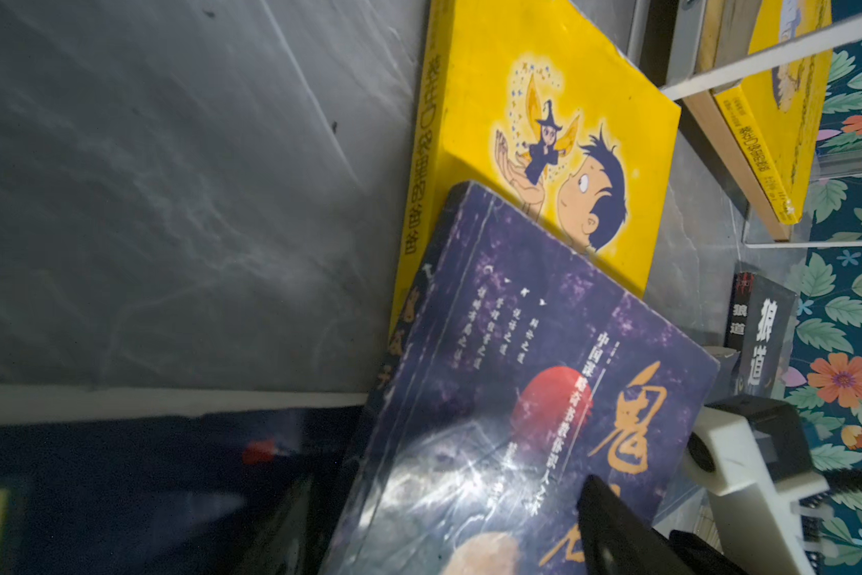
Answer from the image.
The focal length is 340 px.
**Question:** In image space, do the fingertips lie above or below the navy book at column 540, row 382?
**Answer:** below

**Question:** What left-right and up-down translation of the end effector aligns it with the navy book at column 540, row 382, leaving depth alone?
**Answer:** 30mm right, 15mm up

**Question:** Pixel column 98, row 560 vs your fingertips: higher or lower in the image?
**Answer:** lower

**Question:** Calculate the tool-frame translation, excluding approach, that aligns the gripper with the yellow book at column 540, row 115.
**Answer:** 37mm right, 88mm up

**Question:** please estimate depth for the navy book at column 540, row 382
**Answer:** 112mm

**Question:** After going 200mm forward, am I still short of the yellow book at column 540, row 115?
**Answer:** no

